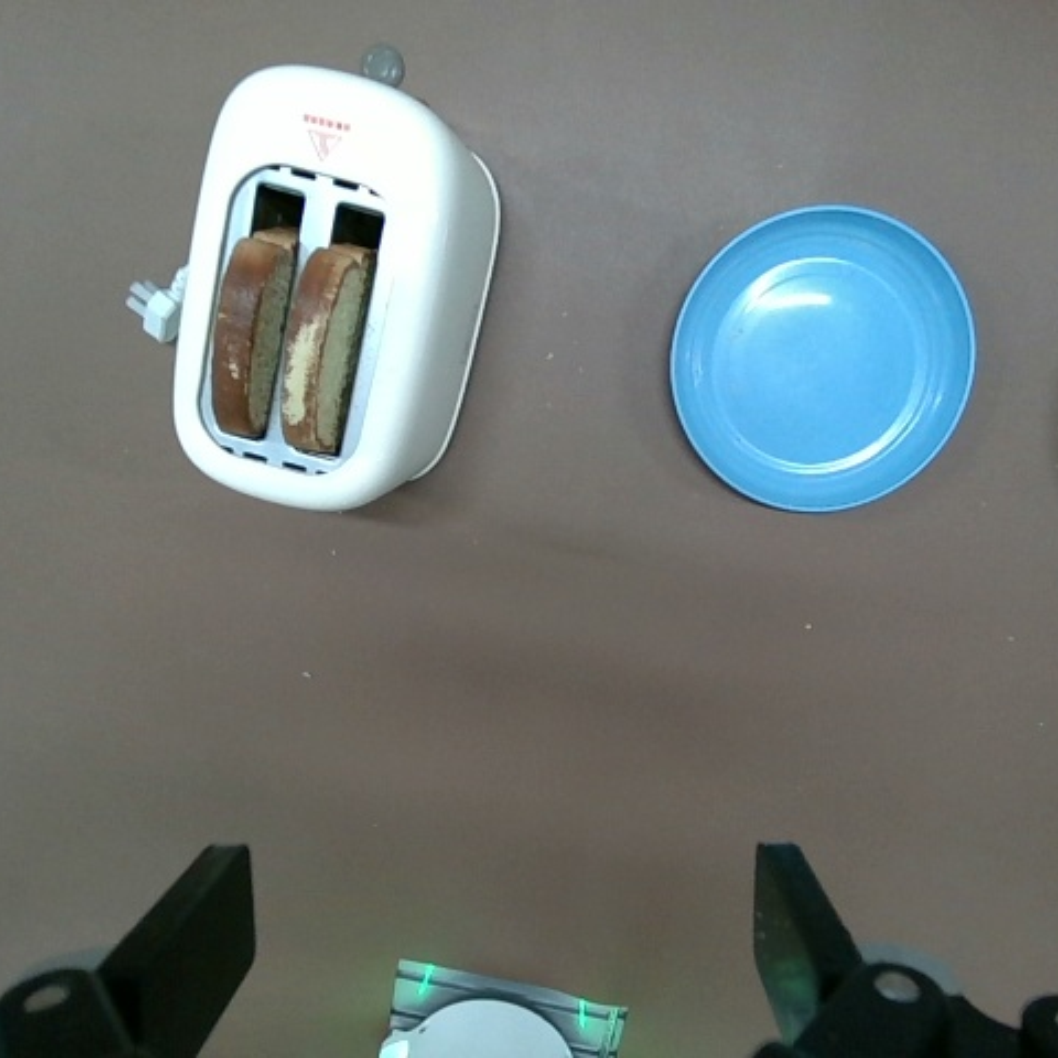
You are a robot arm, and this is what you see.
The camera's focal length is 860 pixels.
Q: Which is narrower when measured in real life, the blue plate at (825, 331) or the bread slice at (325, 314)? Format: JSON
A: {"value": "bread slice"}
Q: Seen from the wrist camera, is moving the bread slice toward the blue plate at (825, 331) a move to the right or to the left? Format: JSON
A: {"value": "right"}
